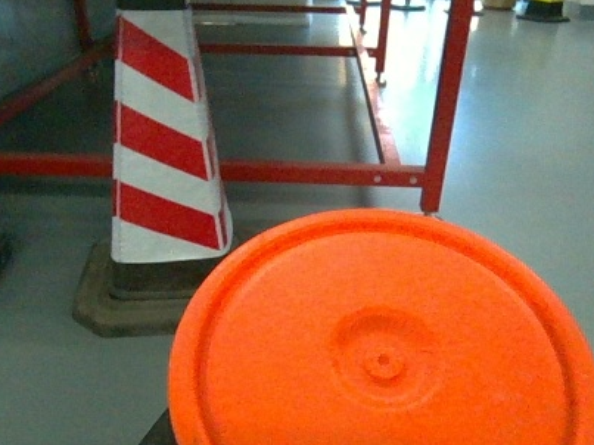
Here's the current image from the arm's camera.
From the lens, pixel (154, 78) is about 0.965 m away.
From the lens, pixel (560, 373) is about 0.063 m away.
From the lens, pixel (229, 428) is about 0.061 m away.
From the lens, pixel (476, 288) is about 0.067 m away.
From the lens, pixel (493, 442) is about 0.060 m away.
From the lens, pixel (179, 242) is about 1.053 m away.
